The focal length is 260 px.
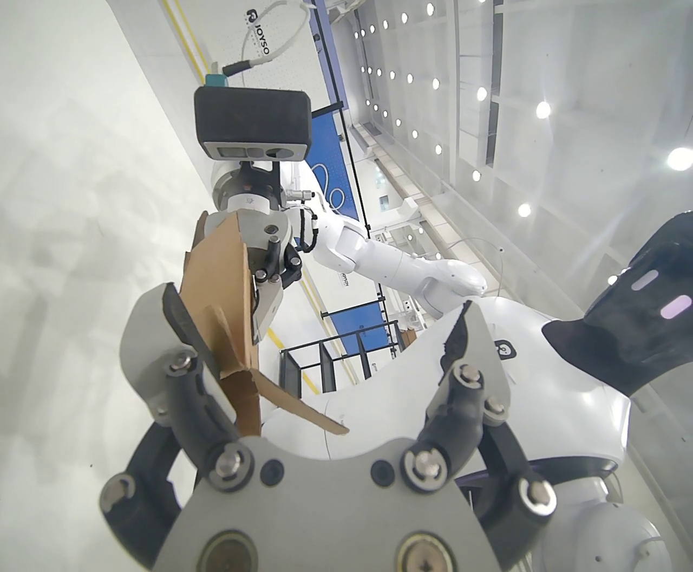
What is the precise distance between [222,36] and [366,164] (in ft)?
14.350

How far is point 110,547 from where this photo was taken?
217mm

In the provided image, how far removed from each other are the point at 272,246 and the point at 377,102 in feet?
24.876

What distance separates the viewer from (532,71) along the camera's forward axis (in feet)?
9.955

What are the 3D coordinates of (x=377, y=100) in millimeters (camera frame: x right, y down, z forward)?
(1110, -4618, 6124)

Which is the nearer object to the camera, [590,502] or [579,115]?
[590,502]

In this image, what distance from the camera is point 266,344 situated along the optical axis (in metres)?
2.147

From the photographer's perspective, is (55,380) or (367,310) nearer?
(55,380)

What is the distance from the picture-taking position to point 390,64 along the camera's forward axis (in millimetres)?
5468

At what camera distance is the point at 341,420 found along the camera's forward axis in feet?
1.595

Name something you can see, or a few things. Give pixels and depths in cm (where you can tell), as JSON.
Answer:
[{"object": "black metal rack", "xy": [347, 337]}, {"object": "high industrial ceiling", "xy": [541, 66], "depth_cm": 290.5}]

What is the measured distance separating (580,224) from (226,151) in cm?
458.6

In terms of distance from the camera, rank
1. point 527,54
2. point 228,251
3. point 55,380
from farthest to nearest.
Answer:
point 527,54
point 55,380
point 228,251

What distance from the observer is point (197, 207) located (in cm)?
56.0

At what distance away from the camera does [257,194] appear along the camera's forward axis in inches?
9.49

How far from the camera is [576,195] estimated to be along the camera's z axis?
10.238 ft

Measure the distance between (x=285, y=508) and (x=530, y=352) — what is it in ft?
1.375

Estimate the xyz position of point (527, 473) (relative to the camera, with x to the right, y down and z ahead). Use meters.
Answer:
(0.053, 0.050, 0.066)
